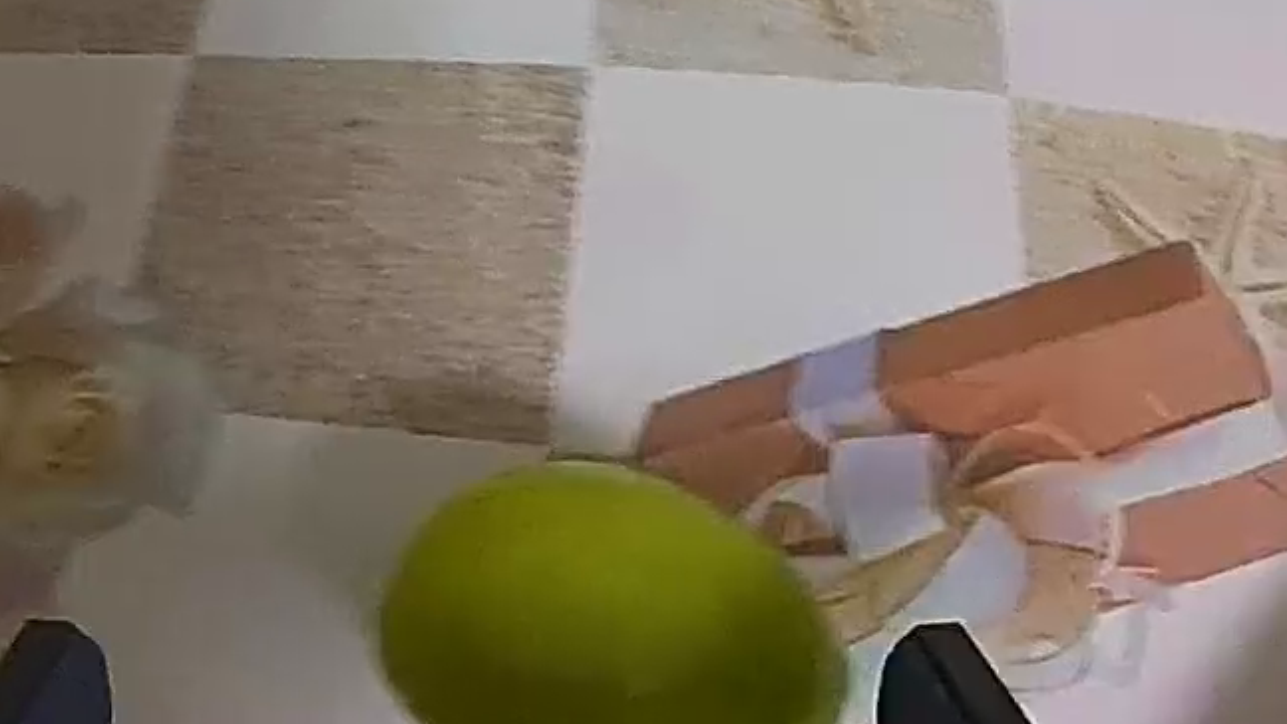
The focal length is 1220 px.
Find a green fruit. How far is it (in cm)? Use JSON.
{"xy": [583, 625], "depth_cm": 12.0}
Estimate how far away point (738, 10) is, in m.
0.19
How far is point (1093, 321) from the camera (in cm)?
16.0
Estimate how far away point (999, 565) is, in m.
0.15
